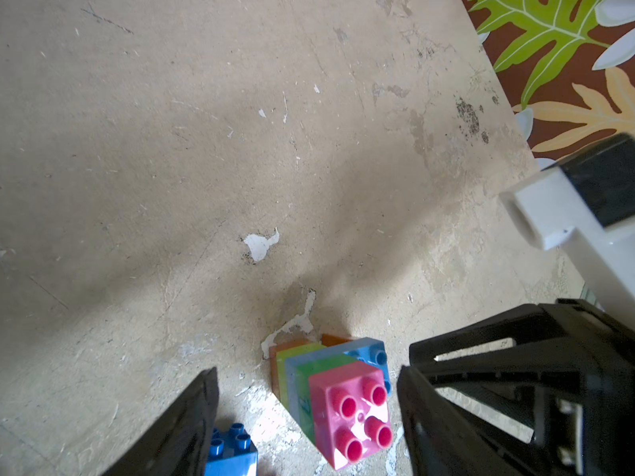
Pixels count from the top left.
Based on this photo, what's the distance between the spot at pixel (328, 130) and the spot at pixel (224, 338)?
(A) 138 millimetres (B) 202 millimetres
B
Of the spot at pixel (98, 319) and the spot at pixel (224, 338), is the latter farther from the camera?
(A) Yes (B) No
A
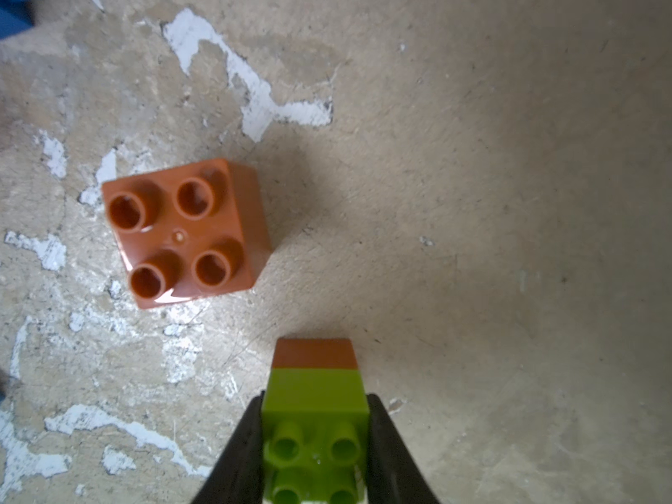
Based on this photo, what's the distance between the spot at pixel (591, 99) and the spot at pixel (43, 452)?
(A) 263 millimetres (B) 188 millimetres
A
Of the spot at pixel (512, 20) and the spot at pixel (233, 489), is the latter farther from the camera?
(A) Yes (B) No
B
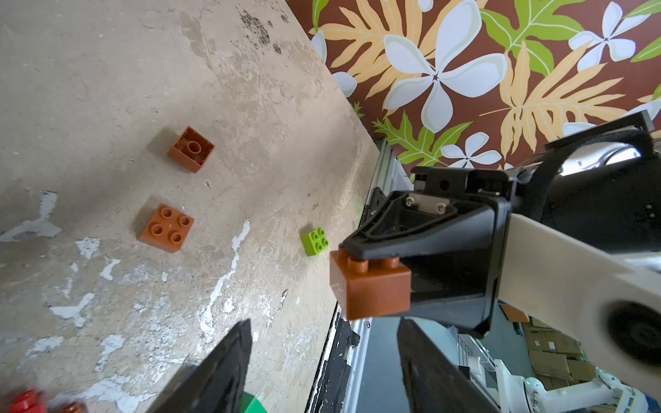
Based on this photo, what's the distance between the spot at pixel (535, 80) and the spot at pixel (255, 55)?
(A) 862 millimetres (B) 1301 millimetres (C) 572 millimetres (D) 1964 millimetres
C
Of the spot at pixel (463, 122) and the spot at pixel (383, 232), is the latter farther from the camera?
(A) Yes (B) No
B
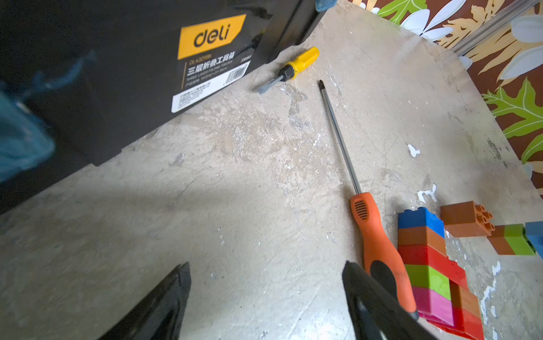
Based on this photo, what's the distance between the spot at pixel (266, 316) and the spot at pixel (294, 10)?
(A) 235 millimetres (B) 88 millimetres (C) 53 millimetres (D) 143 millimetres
A
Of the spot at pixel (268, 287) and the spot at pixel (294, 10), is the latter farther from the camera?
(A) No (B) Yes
B
